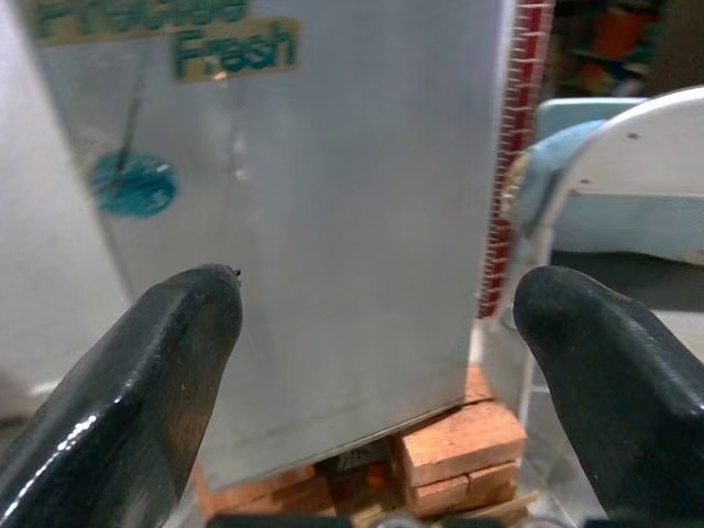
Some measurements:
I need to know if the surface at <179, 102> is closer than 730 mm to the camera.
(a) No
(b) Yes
b
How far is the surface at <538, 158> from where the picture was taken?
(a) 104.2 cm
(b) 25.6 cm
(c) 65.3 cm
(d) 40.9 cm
c
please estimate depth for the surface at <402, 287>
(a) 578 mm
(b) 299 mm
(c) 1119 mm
a
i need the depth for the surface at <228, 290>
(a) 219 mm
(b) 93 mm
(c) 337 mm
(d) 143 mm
b
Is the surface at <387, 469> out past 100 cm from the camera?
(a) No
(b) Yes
a
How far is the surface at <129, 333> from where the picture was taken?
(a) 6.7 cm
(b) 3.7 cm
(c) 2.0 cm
a
